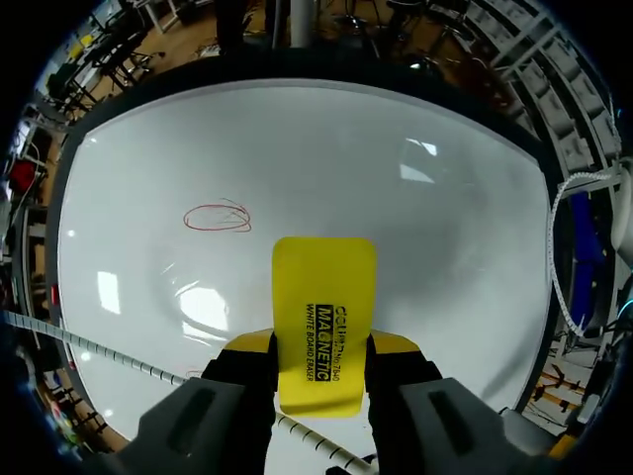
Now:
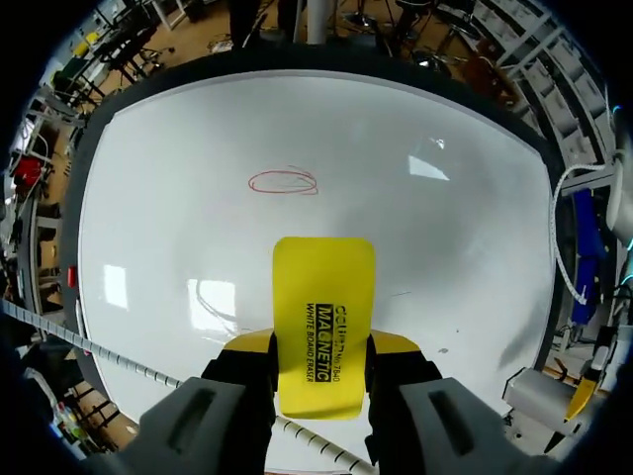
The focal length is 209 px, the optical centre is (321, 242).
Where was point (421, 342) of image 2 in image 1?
hidden
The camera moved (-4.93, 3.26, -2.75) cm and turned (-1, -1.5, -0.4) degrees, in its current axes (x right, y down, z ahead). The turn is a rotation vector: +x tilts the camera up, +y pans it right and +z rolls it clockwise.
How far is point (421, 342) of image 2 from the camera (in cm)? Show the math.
Match in image 1: hidden, so can't triangulate
Depth ≈ 18.8 cm
